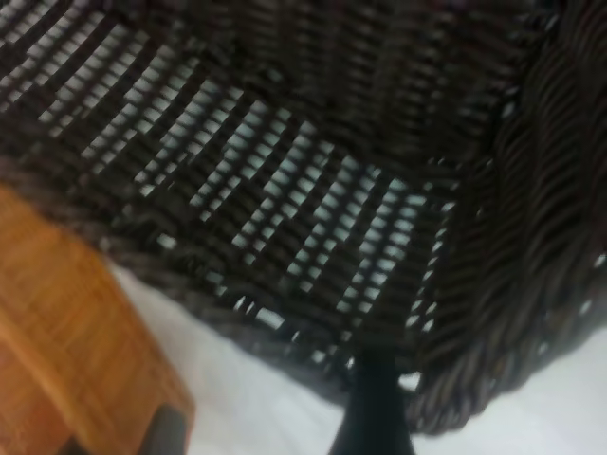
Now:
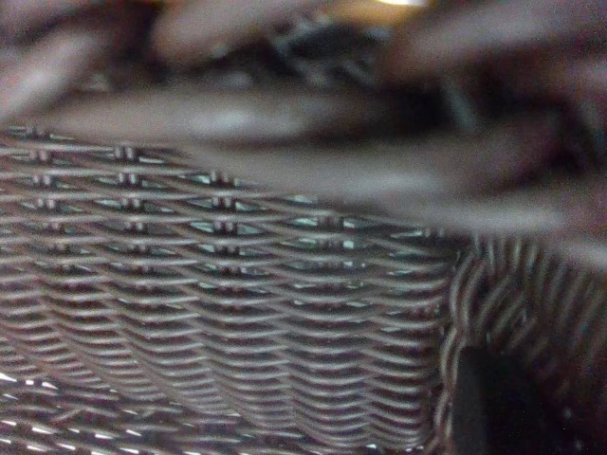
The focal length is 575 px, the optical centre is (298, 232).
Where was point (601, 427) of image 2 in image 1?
on the gripper
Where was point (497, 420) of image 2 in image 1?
on the gripper
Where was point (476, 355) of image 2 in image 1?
on the gripper
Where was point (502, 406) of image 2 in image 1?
on the gripper
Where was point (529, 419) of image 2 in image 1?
on the gripper
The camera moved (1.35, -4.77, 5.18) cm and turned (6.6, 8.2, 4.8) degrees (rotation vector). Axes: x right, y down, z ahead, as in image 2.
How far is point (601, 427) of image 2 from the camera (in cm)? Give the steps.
In image 1: it moves with the camera, so can't triangulate
Estimated depth: about 10.3 cm
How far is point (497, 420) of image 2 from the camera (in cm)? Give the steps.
In image 1: it moves with the camera, so can't triangulate
Estimated depth: about 9.4 cm
